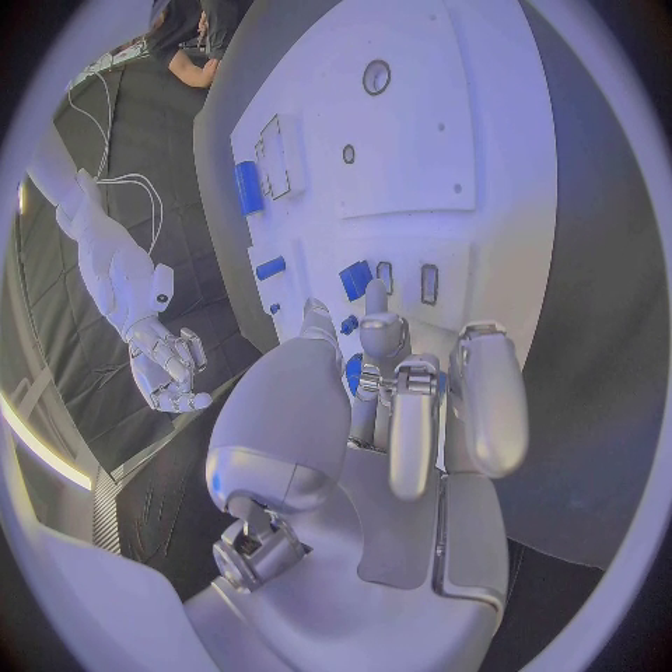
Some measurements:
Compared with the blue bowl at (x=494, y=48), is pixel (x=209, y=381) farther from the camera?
not in view
distance from camera to the blue peg at (x=357, y=277), in mm?
roughly 147 mm
